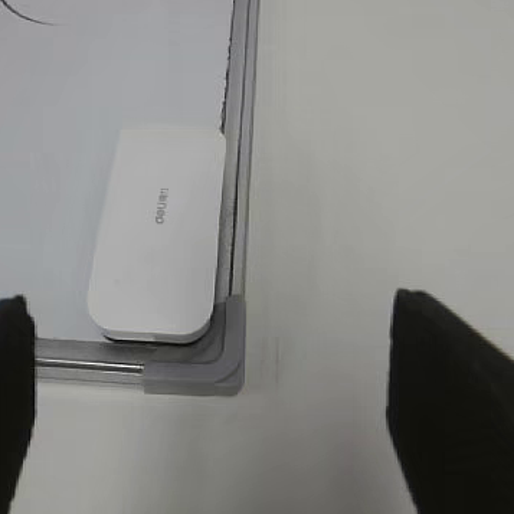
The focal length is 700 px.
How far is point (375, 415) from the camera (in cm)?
33.9
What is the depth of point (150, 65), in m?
0.474
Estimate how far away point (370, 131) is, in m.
0.448
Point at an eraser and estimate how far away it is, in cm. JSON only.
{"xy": [159, 232], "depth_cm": 37.8}
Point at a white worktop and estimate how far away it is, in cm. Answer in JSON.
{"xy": [445, 92], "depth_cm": 46.8}
